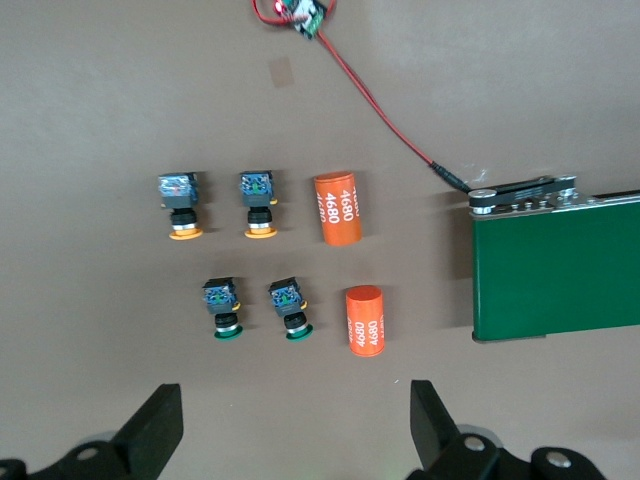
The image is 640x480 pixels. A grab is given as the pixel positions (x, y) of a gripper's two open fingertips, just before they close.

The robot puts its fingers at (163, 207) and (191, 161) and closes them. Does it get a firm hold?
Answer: Yes

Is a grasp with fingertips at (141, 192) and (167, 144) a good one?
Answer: No

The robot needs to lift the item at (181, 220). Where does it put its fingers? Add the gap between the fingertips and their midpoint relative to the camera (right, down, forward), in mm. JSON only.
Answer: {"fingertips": [[159, 202], [209, 197]], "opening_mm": 63, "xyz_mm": [-170, -54, 472]}

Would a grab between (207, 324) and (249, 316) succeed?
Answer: Yes

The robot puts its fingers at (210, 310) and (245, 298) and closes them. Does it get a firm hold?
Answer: Yes

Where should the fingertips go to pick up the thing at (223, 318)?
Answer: [[211, 329], [240, 278]]

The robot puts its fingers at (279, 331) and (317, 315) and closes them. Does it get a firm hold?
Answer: Yes

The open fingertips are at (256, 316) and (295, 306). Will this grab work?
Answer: No

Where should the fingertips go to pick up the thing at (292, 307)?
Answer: [[273, 310], [314, 299]]

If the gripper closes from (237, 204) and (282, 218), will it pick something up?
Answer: Yes

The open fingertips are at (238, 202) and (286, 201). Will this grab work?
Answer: Yes

